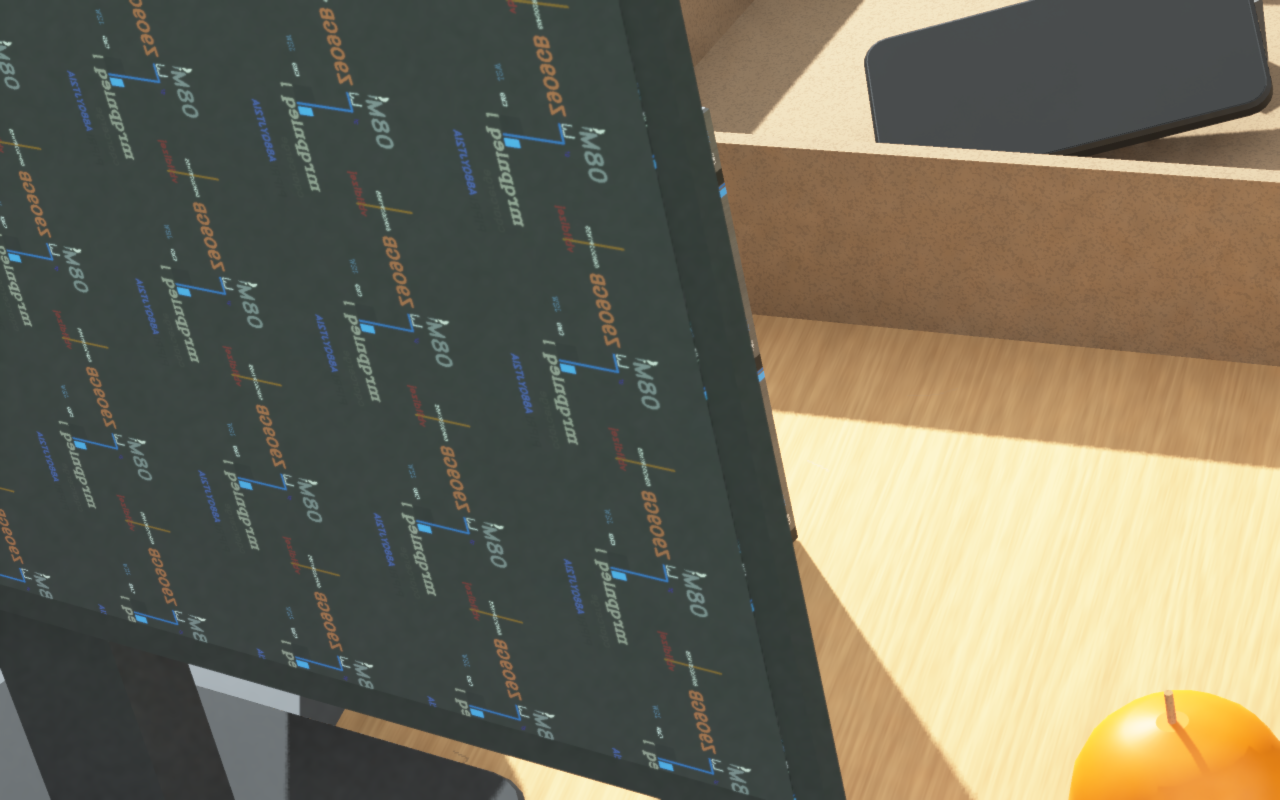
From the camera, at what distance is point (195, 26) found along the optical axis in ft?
2.404

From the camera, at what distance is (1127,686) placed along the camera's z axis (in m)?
0.982

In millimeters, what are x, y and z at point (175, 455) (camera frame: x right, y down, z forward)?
(-121, 15, 834)

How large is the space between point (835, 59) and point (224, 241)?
0.628 meters

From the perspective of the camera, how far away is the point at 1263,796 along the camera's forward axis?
86.5 centimetres

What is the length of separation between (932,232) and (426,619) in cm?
38.8

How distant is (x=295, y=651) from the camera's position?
85.4 cm

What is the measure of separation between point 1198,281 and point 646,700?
1.298ft

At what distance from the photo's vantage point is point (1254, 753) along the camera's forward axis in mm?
869

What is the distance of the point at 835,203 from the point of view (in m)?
1.159

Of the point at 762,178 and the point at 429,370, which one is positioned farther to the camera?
the point at 762,178

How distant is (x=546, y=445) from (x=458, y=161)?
7.6 cm

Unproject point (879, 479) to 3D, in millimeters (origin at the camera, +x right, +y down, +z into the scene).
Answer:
(83, 27, 1101)

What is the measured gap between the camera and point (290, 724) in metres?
1.033

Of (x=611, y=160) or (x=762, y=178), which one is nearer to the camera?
(x=611, y=160)

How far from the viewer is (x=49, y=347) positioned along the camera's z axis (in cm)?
83.9

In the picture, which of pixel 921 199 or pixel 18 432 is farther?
pixel 921 199
